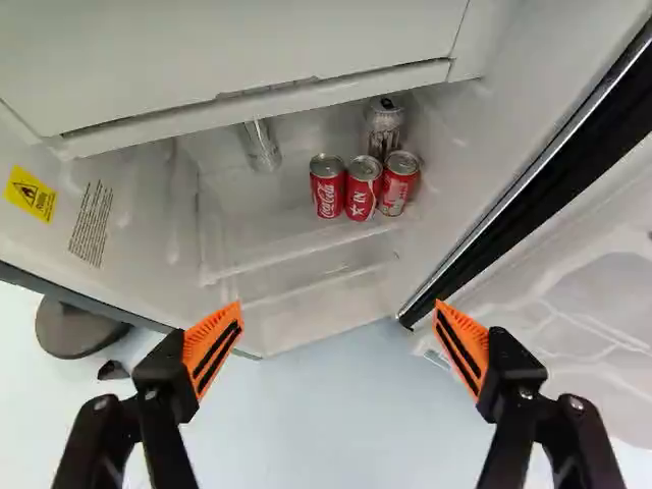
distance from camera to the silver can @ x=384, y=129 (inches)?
14.3 in.
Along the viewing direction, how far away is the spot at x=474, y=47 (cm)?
21.3 cm.
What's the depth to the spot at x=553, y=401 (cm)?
10.6 cm.
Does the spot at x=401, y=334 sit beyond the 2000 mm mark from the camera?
No.
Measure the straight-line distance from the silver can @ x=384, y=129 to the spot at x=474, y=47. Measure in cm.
15.9 cm.
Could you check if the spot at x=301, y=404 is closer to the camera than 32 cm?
No.
